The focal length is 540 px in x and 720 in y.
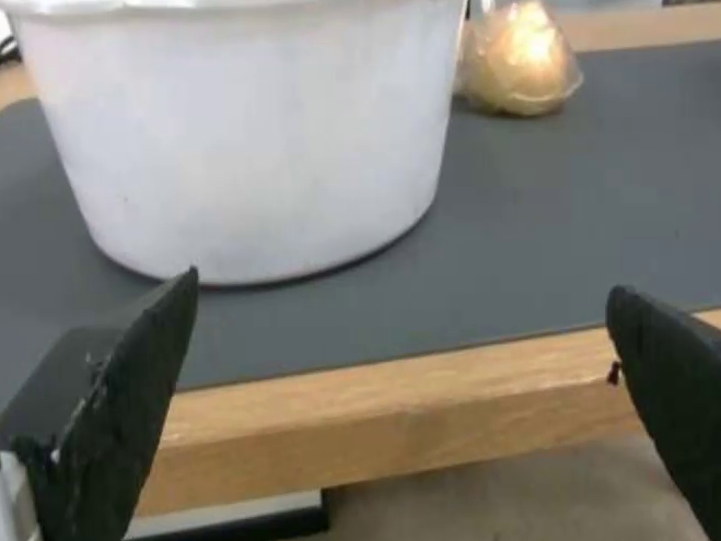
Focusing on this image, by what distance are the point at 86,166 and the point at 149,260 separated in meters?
0.039

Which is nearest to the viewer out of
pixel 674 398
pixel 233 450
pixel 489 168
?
pixel 674 398

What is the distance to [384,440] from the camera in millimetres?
184

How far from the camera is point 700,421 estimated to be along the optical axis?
3.61 inches

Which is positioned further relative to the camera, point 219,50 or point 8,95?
point 8,95

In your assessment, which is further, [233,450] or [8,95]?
[8,95]

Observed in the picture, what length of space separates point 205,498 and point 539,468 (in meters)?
1.170

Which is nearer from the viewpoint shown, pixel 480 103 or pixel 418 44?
pixel 418 44

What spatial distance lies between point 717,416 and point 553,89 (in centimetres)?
34.4

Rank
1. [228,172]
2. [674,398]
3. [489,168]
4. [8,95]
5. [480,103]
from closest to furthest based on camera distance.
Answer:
1. [674,398]
2. [228,172]
3. [489,168]
4. [480,103]
5. [8,95]

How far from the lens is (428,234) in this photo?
0.914 feet

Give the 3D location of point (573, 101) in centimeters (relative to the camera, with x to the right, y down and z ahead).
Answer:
(17.8, -10.6, 44.8)

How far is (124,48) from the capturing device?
19.2cm

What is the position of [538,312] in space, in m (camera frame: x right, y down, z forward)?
(0.075, 0.013, 0.224)

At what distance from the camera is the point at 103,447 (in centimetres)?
8.8

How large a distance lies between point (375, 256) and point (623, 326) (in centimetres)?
15.5

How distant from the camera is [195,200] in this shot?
221 millimetres

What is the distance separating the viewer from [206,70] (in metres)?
0.196

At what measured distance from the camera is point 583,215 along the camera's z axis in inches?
11.38

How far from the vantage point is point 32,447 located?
0.077 meters

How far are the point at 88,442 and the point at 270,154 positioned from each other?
14.6cm

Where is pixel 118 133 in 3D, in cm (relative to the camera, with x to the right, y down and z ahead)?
(-9.5, -4.0, 21.0)

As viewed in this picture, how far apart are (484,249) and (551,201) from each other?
0.065m
